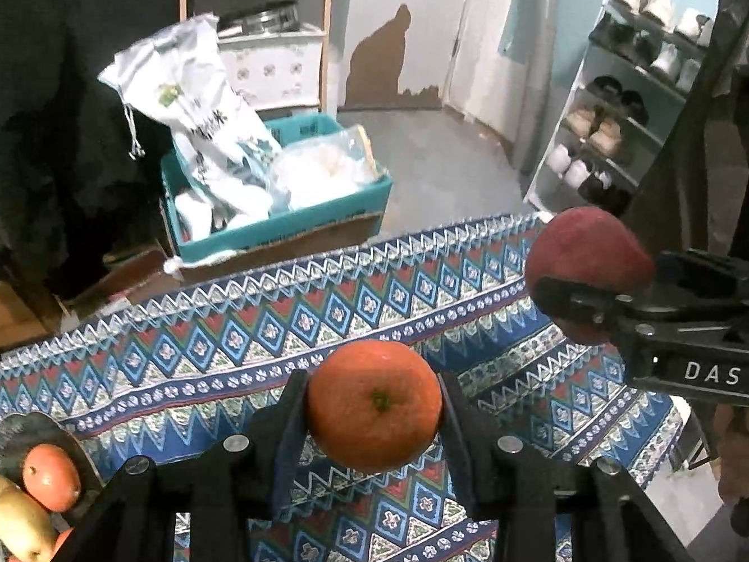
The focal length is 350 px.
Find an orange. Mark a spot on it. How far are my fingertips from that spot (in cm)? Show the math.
Where the fingertips would meet: at (370, 378), depth: about 13.1 cm
Orange: at (374, 395), depth: about 9.3 cm
Forward = object depth - fingertip depth = 9.3 - 13.1 = -3.8 cm
Right of the fingertips: about 0.1 cm
Down from the fingertips: about -0.5 cm
Distance = sqrt(forward^2 + right^2 + down^2) = sqrt((-3.8)^2 + 0.1^2 + (-0.5)^2) = 3.8 cm
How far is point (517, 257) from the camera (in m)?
0.445
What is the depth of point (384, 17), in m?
1.198
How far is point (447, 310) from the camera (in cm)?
38.8
